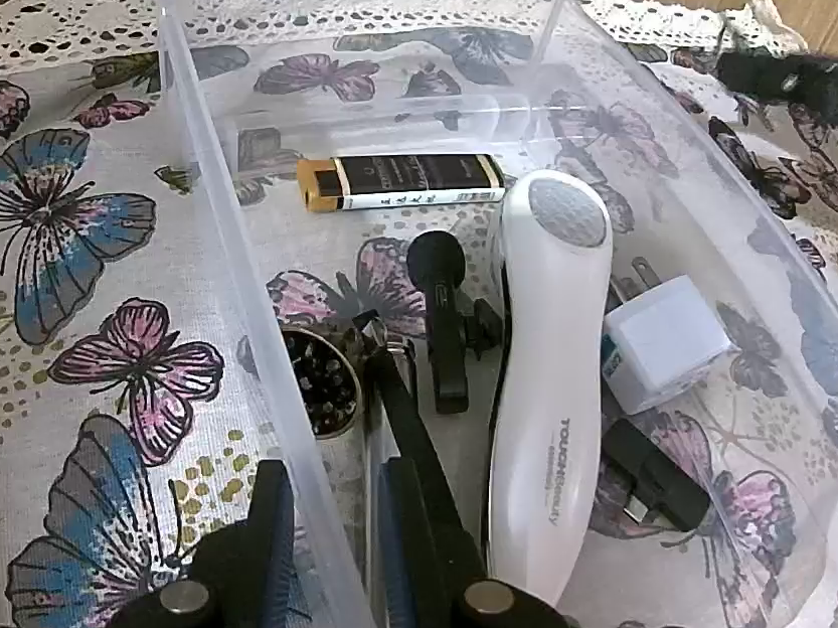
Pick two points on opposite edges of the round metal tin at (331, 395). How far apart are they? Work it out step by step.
Physical size ~ 3.2 cm
Edges: (312, 332), (343, 433)
Apparent size = sqrt((343 - 312)**2 + (433 - 332)**2) = 106 px
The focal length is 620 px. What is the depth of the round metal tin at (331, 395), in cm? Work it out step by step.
Distance = focal length * physical size / apparent size = 620 * 3.2 / 106 = 18.7 cm
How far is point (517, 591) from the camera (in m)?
0.076
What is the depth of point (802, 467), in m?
0.183
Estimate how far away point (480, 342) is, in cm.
18.9
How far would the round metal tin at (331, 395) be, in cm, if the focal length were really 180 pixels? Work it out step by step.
Distance = focal length * physical size / apparent size = 180 * 3.2 / 106 = 5.4 cm
